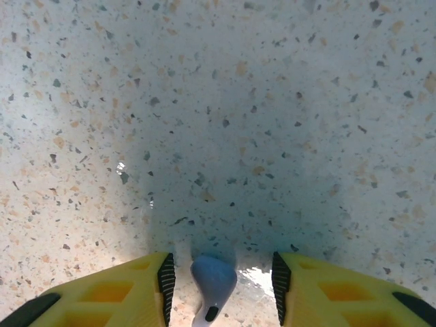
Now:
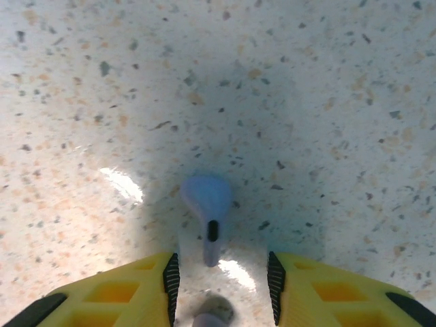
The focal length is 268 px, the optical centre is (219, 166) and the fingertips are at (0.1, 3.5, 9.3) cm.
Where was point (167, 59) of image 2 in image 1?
[177, 165]
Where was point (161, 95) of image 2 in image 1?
[176, 196]
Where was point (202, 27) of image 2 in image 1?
[205, 135]
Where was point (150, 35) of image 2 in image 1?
[160, 147]
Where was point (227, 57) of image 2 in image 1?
[231, 158]
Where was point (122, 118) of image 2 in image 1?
[145, 217]
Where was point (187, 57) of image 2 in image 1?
[195, 162]
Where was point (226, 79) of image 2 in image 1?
[233, 177]
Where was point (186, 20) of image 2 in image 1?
[190, 131]
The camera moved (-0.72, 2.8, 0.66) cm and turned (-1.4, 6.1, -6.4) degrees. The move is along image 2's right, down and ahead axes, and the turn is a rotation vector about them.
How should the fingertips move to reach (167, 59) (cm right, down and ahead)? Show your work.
Match in image 1: (177, 165)
Lens distortion: small
With the camera's turn undone = (177, 165) rotated by (1.4, -6.1, 6.4) degrees = (148, 152)
Disparity in y = 152 - 59 = 93 px
Pixels from centre = 152 - 166 = -14 px
Depth = (focal length * move down - pixels from centre * move ahead) / disparity = (268 * 2.8 - (-14) * 0.66) / 93 = (750.4 - (-9.24)) / 93 = 759.64 / 93 = 8.2 cm
Right of the camera = (x - centre x) * depth / focal length = (167 - 219) * 8.2 / 268 = -1.6 cm
Down from the camera = (y - centre y) * depth / focal length = (59 - 166) * 8.2 / 268 = -3.3 cm
From the fingertips = (right, down, depth) - fingertips = (-1.6, -3.3, 8.2) - (0.1, 3.5, 9.3) = (-1.7, -6.8, -1.1) cm
If I closed now, would that point be between the fingertips? no
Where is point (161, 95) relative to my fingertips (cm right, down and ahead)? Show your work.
Match in image 1: (176, 196)
Lens distortion: small
With the camera's turn undone = (176, 196) rotated by (1.4, -6.1, 6.4) degrees = (143, 183)
Disparity in y = 183 - 95 = 88 px
Pixels from centre = 183 - 166 = 17 px
Depth = (focal length * move down - pixels from centre * move ahead) / disparity = (268 * 2.8 - 17 * 0.66) / 88 = (750.4 - 11.22) / 88 = 739.18 / 88 = 8.4 cm
Right of the camera = (x - centre x) * depth / focal length = (161 - 219) * 8.4 / 268 = -1.8 cm
Down from the camera = (y - centre y) * depth / focal length = (95 - 166) * 8.4 / 268 = -2.2 cm
From the fingertips = (right, down, depth) - fingertips = (-1.8, -2.2, 8.4) - (0.1, 3.5, 9.3) = (-1.9, -5.7, -0.9) cm
If I closed now, would that point be between the fingertips? no
